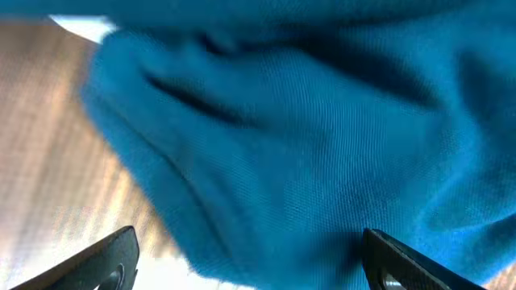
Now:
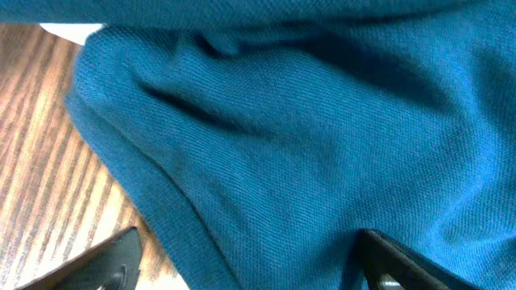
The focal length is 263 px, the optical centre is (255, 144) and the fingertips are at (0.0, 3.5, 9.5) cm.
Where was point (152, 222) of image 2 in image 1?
[157, 205]
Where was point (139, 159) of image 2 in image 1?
[145, 148]
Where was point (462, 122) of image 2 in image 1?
[444, 117]
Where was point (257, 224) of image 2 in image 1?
[254, 211]
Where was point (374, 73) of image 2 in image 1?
[362, 71]
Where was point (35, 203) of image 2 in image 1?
[52, 186]
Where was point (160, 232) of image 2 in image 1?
[164, 215]
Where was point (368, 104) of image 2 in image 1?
[357, 99]
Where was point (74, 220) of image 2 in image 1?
[88, 202]
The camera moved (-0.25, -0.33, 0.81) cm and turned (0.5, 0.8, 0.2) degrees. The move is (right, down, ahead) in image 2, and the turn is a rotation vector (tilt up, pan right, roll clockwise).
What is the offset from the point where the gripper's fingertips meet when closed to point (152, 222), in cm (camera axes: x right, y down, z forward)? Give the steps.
In image 1: (157, 205)
Lens distortion: small
Without the rotation = (157, 205) rotated by (-0.5, -0.8, -0.2) degrees = (153, 208)
Shift in y = 208 - 222 = -14 px
Pixels from centre = 208 - 144 = 64 px
Depth = (focal length · move down - pixels from centre · move ahead) / shift = (263 · (-0.33) - 64 · 0.81) / (-14) = (-86.79 - 51.84) / (-14) = -138.63 / (-14) = 9.9 cm
Right of the camera = (x - centre x) · depth / focal length = (152 - 255) · 9.9 / 263 = -3.9 cm
Down from the camera = (y - centre y) · depth / focal length = (222 - 144) · 9.9 / 263 = 2.9 cm
From the fingertips = (right, down, depth) - fingertips = (-3.9, 2.9, 9.9) - (0.0, 3.5, 9.5) = (-3.9, -0.6, 0.4) cm
Would closing now pinch that exact spot? maybe
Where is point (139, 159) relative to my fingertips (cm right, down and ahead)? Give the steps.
In image 1: (145, 148)
Lens distortion: small
Without the rotation = (145, 148) rotated by (-0.5, -0.8, -0.2) degrees = (141, 151)
Shift in y = 151 - 159 = -8 px, too small to triangulate
Depth by eye ≈ 9.0 cm
Right of the camera = (x - centre x) · depth / focal length = (139 - 255) · 9.0 / 263 = -4.0 cm
Down from the camera = (y - centre y) · depth / focal length = (159 - 144) · 9.0 / 263 = 0.5 cm
From the fingertips = (right, down, depth) - fingertips = (-4.0, 0.5, 9.0) - (0.0, 3.5, 9.5) = (-4.0, -3.0, -0.5) cm
Would closing now pinch that exact spot? no
